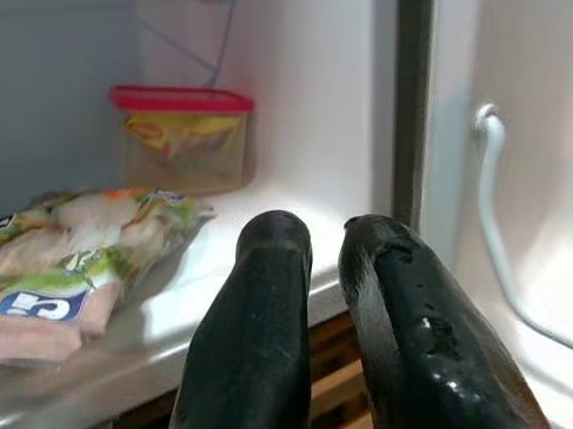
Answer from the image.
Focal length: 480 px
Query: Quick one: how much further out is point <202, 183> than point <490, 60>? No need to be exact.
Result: 20cm
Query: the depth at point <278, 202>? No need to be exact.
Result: 31cm
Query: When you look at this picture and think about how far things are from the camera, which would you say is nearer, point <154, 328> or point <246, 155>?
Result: point <154, 328>
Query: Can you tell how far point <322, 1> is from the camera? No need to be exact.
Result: 24cm
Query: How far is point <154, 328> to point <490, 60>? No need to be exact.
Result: 19cm
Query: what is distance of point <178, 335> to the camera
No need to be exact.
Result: 23cm
